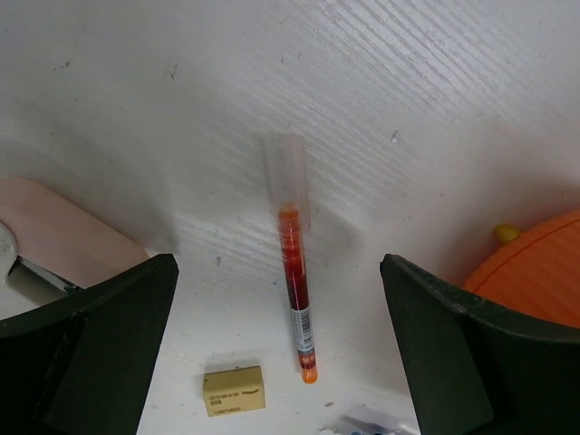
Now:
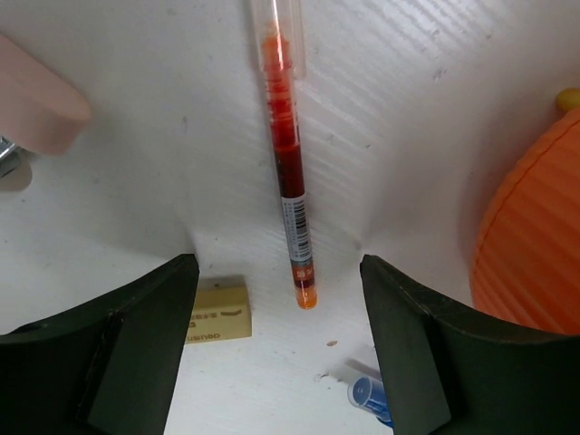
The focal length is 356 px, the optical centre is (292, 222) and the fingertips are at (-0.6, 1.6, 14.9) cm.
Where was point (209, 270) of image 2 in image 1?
[232, 357]
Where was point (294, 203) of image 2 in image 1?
[301, 313]
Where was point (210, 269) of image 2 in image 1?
[232, 356]
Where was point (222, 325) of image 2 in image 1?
[242, 401]
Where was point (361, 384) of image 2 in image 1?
out of view
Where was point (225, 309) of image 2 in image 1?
[245, 389]
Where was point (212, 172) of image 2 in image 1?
[237, 291]
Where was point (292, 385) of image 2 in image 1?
out of view
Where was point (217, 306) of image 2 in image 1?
[238, 386]
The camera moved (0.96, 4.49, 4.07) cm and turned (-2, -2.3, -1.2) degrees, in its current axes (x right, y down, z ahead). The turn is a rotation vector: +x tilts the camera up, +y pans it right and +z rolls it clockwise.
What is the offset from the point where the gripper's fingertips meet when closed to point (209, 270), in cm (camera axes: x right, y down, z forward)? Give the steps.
Same point in image 1: (232, 357)
Lens distortion: small
Without the rotation = (232, 357) rotated by (2, 2.3, 1.2) degrees = (245, 341)
Shift in y = 341 - 270 = 71 px
Pixels from centre = 341 - 222 = 119 px
Depth = (focal length * move down - pixels from centre * move ahead) / shift = (356 * 4.49 - 119 * 4.07) / 71 = (1598.44 - 484.33) / 71 = 1114.11 / 71 = 15.7 cm
Right of the camera = (x - centre x) * depth / focal length = (209 - 292) * 15.7 / 356 = -3.7 cm
Down from the camera = (y - centre y) * depth / focal length = (270 - 222) * 15.7 / 356 = 2.1 cm
Offset = (right, down, depth) - fingertips = (-3.7, 2.1, 15.7) - (-0.6, 1.6, 14.9) = (-3.1, 0.5, 0.8) cm
Between the fingers? maybe
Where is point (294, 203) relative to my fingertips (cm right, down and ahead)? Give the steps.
Same point in image 1: (301, 313)
Lens distortion: small
Without the rotation = (301, 313) rotated by (2, 2.3, 1.2) degrees = (313, 300)
Shift in y = 300 - 203 = 97 px
Pixels from centre = 300 - 222 = 78 px
Depth = (focal length * move down - pixels from centre * move ahead) / shift = (356 * 4.49 - 78 * 4.07) / 97 = (1598.44 - 317.46) / 97 = 1280.98 / 97 = 13.2 cm
Right of the camera = (x - centre x) * depth / focal length = (294 - 292) * 13.2 / 356 = 0.1 cm
Down from the camera = (y - centre y) * depth / focal length = (203 - 222) * 13.2 / 356 = -0.7 cm
Offset = (right, down, depth) - fingertips = (0.1, -0.7, 13.2) - (-0.6, 1.6, 14.9) = (0.7, -2.3, -1.7) cm
Between the fingers? no
